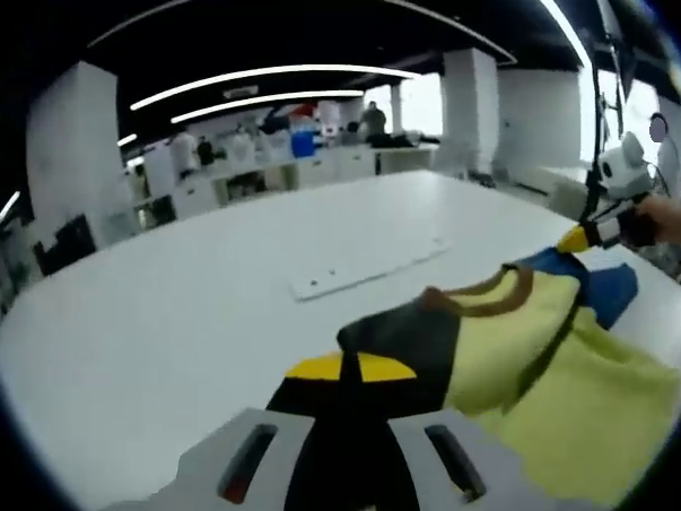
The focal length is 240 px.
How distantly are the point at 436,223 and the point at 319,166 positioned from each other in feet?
5.908

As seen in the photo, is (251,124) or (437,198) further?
(251,124)

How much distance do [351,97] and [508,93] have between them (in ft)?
13.016

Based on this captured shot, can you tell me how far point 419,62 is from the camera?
3841 millimetres

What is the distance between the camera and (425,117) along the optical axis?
4.496 metres

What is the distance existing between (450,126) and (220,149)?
200.99 inches

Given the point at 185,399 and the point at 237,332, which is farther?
the point at 237,332

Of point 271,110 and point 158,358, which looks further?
point 271,110

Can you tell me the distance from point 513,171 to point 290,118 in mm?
5085

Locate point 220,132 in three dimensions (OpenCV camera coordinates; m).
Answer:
(-3.040, -3.059, 4.943)

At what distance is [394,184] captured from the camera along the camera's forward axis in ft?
2.666

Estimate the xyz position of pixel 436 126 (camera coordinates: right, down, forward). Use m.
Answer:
(2.039, -2.769, 4.320)

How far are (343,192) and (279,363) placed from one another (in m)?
0.620

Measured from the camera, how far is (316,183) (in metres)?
2.132

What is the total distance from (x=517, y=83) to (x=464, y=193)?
474.7 centimetres

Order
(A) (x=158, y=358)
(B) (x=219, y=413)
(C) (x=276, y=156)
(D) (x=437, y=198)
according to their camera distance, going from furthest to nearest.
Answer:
(C) (x=276, y=156), (D) (x=437, y=198), (A) (x=158, y=358), (B) (x=219, y=413)

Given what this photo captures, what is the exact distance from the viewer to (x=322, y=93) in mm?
5316

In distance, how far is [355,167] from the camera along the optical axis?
221.7cm

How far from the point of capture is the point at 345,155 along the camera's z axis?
7.005ft

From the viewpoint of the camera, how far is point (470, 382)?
4.29 inches

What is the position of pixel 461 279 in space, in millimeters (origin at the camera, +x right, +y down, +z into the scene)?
(166, 34, 302)

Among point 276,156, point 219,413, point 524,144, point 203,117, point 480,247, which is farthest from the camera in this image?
point 203,117

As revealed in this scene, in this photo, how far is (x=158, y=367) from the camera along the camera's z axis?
0.644 ft
